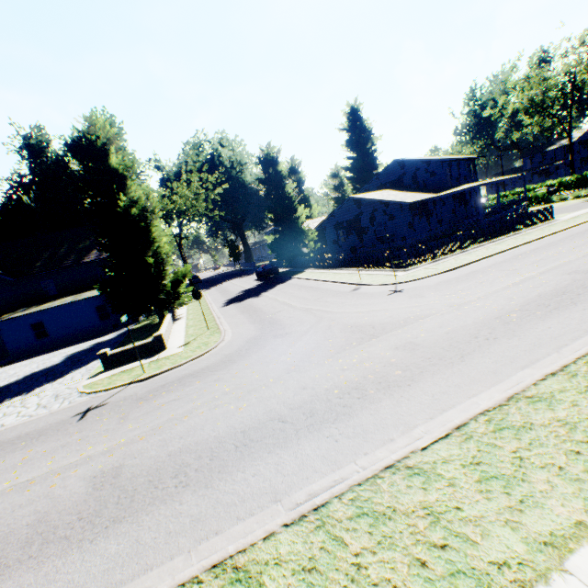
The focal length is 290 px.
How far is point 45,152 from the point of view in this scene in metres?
39.1

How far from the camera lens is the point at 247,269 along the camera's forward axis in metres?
64.0

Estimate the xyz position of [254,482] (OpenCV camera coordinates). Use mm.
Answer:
(-668, 3231, 5031)

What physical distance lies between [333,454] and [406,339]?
4937mm

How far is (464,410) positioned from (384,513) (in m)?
2.66

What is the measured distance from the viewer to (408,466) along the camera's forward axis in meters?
4.43

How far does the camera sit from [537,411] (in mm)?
4840

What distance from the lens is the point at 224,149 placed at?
62250mm

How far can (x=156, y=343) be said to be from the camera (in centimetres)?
1471

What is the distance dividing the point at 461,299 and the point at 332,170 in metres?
63.2

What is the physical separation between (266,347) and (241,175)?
5759 cm

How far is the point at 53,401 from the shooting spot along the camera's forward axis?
38.0ft

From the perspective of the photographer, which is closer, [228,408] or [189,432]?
[189,432]

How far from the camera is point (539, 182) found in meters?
64.6

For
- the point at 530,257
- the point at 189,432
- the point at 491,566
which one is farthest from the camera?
the point at 530,257

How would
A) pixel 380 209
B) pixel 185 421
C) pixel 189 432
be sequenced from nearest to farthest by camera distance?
pixel 189 432
pixel 185 421
pixel 380 209

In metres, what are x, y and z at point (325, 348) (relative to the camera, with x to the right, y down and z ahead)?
(1.07, 1.85, 9.94)

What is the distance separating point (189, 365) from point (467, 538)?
10.5m

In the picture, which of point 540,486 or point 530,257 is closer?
point 540,486

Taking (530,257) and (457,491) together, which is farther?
(530,257)

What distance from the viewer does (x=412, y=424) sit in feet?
17.9

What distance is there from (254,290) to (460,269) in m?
18.1

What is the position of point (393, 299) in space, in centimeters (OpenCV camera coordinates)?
(461, 23, 1361)
